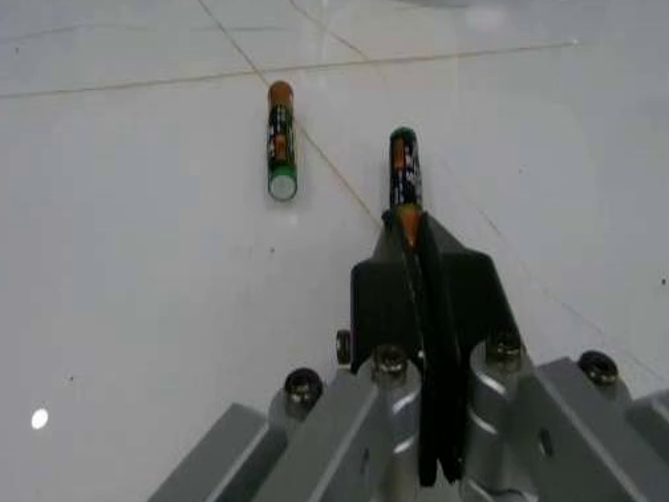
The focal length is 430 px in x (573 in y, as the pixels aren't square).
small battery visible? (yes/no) Yes
